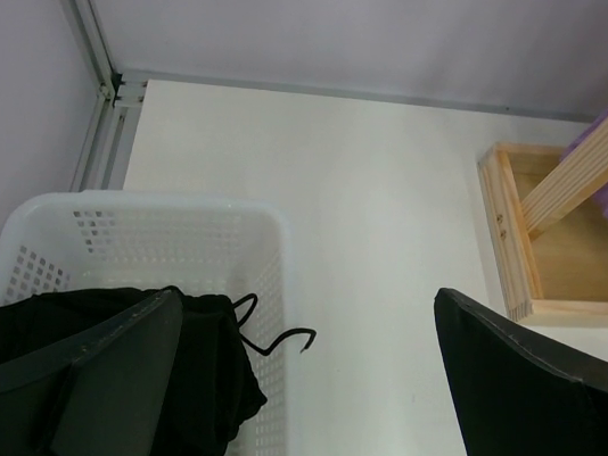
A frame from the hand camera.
Input: Need depth of point (449, 358) from the camera. Give it in inches. Tell me briefly.
Output: I'd say 5.3 inches.
Input: Tell me how far it is between the black garment at (206, 391) and point (507, 132). Give it in inches. Tell me briefly.
Output: I get 23.1 inches.
Input: At what distance from the camera does point (484, 2) appear (inches)? Tell me briefly.
Output: Close to 22.3 inches.
Input: Tell me how far into the scene the black garment at (206, 391) sits, measured from the camera. Give it in inches. Tell me briefly.
Output: That's 12.1 inches.
